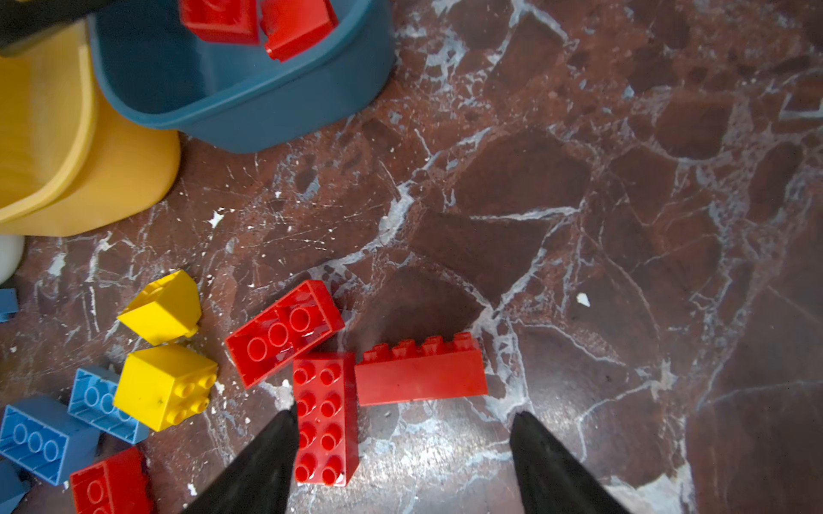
Compared with the jaws, is the studs-up red brick on the left or the right? Answer: left
Estimate how much forward motion is left before the fingertips draw level with the studs-up red brick. A rough figure will do. Don't use digits. Answer: forty-six millimetres
